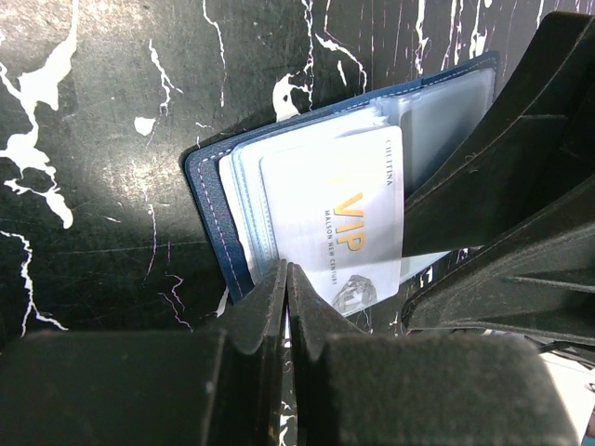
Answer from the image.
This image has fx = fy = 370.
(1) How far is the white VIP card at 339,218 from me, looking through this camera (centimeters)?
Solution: Close to 14.4 centimeters.
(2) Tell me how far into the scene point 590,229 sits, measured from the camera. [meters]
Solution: Depth: 0.110 meters.
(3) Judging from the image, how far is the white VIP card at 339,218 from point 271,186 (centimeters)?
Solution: I get 3.2 centimeters.
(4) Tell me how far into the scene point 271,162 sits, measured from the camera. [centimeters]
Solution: Its depth is about 12.6 centimeters.
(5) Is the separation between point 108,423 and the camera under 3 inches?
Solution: yes
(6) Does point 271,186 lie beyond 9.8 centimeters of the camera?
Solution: yes
